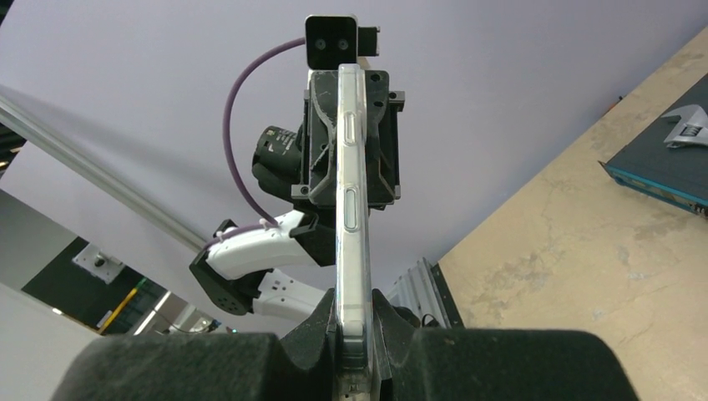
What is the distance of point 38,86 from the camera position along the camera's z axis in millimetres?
677

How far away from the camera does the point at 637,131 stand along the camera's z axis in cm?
61.4

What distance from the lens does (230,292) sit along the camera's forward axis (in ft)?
1.721

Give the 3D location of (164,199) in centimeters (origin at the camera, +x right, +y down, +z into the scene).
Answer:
(-42.9, -1.4, 78.5)

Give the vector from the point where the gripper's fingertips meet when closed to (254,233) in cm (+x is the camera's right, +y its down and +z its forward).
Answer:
(-13.7, 1.0, 32.3)

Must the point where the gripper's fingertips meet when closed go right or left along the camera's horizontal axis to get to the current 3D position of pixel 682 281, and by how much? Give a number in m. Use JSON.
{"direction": "right", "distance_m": 0.379}

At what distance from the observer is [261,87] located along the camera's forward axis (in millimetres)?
689

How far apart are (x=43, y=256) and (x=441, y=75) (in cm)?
349.9

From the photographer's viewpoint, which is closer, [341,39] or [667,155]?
[341,39]

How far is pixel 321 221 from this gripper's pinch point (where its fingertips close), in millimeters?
241

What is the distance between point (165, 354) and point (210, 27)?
741 millimetres

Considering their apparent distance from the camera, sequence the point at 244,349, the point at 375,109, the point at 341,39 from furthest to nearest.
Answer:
the point at 341,39 > the point at 375,109 > the point at 244,349

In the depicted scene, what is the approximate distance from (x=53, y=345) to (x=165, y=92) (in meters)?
2.694

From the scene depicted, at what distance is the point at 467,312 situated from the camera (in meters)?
0.655

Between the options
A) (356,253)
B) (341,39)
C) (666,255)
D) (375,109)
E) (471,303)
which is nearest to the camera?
(356,253)

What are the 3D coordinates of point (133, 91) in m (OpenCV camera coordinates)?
(-0.436, -0.218, 0.686)

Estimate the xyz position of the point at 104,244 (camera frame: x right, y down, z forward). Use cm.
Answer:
(-73.2, 11.1, 102.5)

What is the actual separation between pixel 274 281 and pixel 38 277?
0.918 metres

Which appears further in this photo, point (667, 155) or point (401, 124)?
point (401, 124)

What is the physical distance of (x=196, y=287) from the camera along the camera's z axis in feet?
3.594

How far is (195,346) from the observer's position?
0.033m

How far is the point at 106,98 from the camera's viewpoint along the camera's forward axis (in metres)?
0.690

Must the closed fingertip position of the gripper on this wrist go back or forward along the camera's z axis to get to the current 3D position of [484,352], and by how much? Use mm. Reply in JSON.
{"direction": "back", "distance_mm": 115}

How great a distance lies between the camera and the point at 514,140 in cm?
75.4

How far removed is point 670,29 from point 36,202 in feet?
4.976

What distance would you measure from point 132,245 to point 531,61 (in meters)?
1.100

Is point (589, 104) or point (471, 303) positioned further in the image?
point (589, 104)
